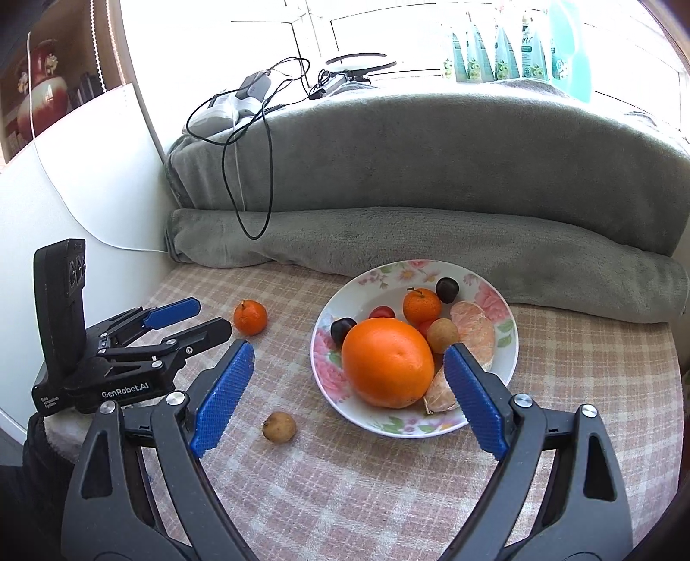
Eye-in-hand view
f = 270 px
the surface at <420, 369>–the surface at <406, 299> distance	8.9 centimeters.
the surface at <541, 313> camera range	22.3 centimeters.
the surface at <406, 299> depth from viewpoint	24.4 centimeters.
